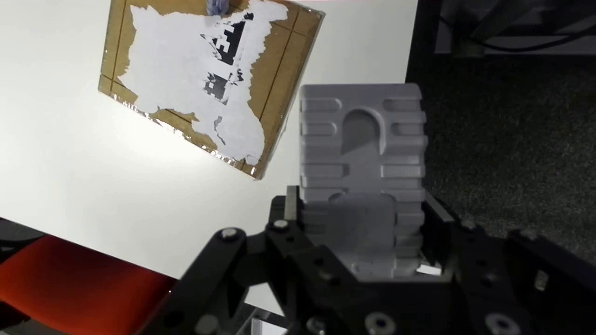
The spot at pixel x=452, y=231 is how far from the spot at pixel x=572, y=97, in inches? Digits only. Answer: 41
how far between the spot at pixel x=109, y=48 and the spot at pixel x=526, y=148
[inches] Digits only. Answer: 42
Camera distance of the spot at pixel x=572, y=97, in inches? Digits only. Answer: 34
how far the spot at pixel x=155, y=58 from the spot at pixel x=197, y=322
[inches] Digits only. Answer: 17
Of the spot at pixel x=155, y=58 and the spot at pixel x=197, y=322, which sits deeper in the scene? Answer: spot at pixel x=155, y=58
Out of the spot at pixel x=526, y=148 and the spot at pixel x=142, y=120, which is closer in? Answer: spot at pixel x=142, y=120
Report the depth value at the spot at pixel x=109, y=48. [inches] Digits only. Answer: 18
